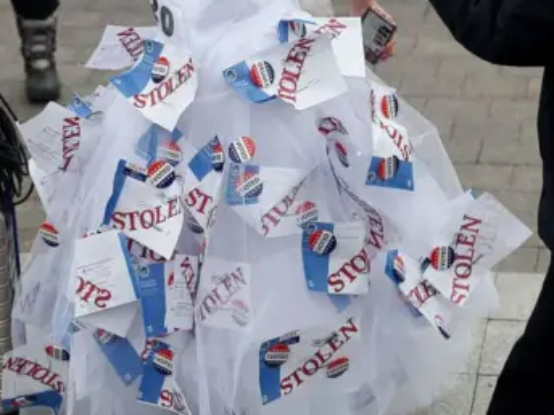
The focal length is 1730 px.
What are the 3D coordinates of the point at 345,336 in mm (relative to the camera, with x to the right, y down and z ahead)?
(153, 291, 3891)

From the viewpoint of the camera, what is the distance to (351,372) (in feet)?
12.9

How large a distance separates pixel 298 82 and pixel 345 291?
0.48 meters

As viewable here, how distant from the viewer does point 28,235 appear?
5.55m

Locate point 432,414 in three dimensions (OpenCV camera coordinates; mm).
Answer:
(391, 520, 4377)

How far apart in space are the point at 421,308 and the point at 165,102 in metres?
0.75

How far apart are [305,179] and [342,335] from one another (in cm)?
36

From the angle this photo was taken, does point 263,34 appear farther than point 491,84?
No

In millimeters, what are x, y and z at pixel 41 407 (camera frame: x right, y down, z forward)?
(-578, 491, 4229)

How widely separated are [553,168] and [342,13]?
184 inches

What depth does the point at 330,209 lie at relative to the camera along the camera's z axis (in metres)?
3.92

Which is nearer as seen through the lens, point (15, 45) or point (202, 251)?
point (202, 251)

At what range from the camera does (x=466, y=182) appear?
5871 mm

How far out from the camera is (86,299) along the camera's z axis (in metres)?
3.83

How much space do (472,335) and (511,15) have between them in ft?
5.74

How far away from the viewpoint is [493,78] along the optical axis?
22.4 ft

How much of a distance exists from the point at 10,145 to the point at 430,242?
3.44 feet

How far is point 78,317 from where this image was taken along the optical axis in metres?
3.84

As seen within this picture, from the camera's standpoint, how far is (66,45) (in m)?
7.42

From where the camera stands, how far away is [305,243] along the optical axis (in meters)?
3.85

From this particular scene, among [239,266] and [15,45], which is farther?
[15,45]
